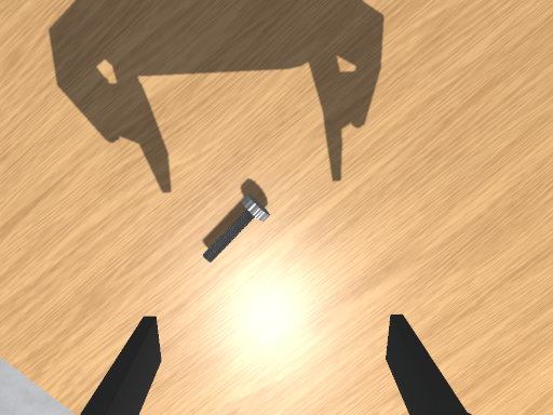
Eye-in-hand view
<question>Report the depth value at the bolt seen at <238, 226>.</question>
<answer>0.226 m</answer>
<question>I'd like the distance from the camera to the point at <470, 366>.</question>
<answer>0.284 m</answer>
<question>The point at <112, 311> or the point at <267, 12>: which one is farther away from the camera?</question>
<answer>the point at <112, 311></answer>
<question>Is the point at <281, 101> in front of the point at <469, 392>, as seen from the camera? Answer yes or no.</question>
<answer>yes</answer>
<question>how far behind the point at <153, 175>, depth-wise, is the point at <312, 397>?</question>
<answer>0.052 m</answer>
